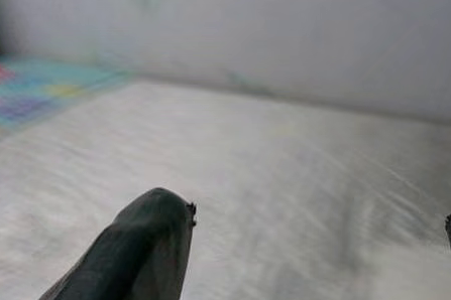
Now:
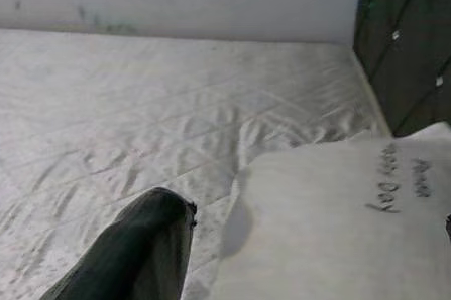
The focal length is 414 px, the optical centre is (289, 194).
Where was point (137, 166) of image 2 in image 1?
[254, 229]
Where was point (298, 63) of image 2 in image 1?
[425, 144]
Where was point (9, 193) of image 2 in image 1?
hidden
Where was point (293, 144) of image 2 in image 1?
[414, 232]
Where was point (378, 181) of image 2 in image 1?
out of view
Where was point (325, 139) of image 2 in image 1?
hidden
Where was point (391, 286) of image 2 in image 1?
out of view
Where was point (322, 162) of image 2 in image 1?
out of view
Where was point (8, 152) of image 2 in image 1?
hidden
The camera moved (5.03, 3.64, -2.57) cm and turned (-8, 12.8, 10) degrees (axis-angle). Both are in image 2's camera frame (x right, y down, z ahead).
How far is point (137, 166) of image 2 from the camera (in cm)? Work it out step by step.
In image 1: (254, 229)
Lens distortion: small
Corrected for the turn = (254, 229) rotated by (8, -12.8, -10) degrees = (160, 186)
Parallax in x = 160 - 137 = 23 px
Pixels from centre = 160 - 289 = -129 px
Depth = (focal length · move right - pixels from centre · move ahead) / parallax = (414 · 5.03 - (-129) · (-2.57)) / 23 = (2082.42 - 331.53) / 23 = 1750.89 / 23 = 76.1 cm
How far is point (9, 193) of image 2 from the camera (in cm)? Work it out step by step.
In image 1: hidden, so can't triangulate
Estimated depth ≈ 67.5 cm
